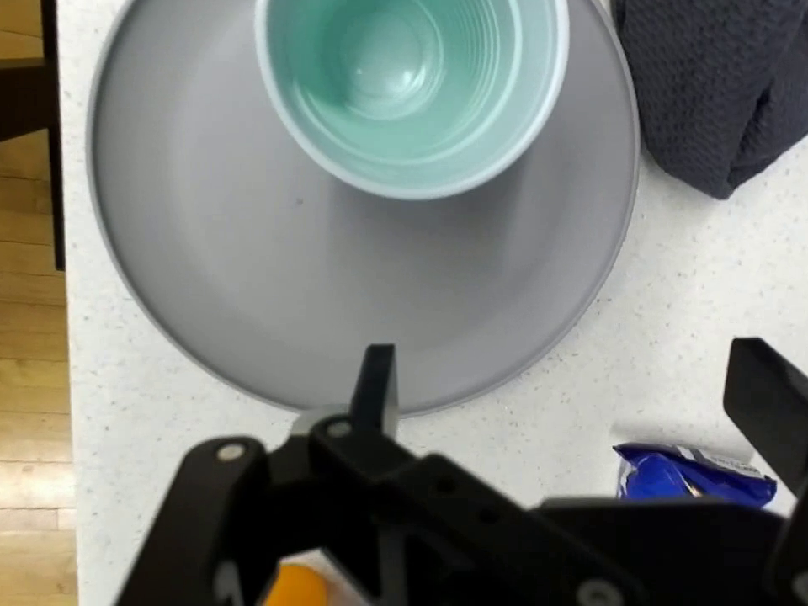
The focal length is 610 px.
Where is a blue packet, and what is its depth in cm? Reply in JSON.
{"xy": [694, 478], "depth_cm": 37.7}
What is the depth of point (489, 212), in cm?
32.9
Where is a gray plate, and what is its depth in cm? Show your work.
Pixel: (240, 268)
Opposite edges: (97, 206), (631, 206)
Apparent span = 631 - 97 = 534 px
True span ~ 26.5 cm
Distance = focal length * true span / apparent span = 610 * 26.5 / 534 = 30.3 cm
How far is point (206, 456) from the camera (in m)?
0.105
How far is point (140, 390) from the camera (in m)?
0.331
